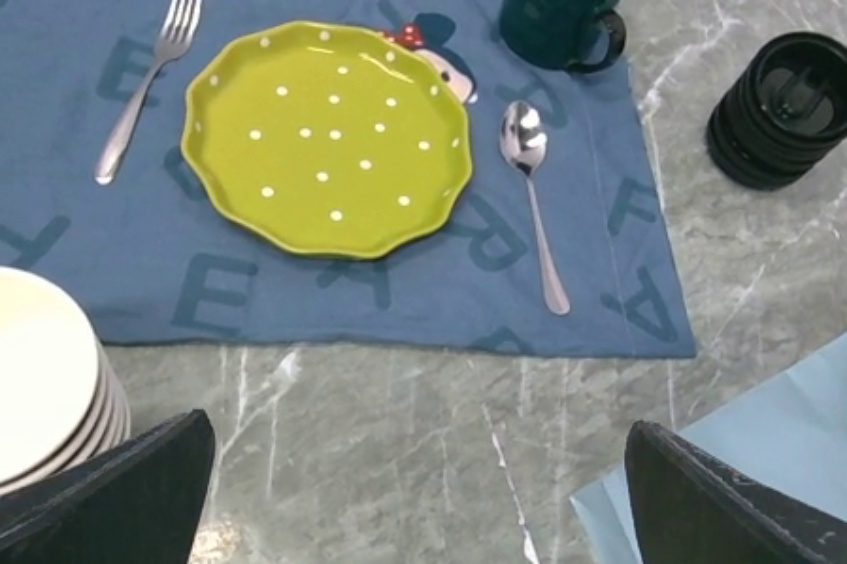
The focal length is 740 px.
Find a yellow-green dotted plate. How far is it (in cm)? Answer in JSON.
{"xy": [327, 138], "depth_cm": 51.4}
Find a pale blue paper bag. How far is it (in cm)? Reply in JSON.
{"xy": [808, 447], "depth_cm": 26.8}
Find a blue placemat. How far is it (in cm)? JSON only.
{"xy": [17, 212], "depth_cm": 44.8}
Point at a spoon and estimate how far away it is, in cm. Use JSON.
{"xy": [534, 202], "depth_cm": 53.7}
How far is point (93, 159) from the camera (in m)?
0.47
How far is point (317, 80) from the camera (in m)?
0.53
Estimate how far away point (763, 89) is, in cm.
53.5
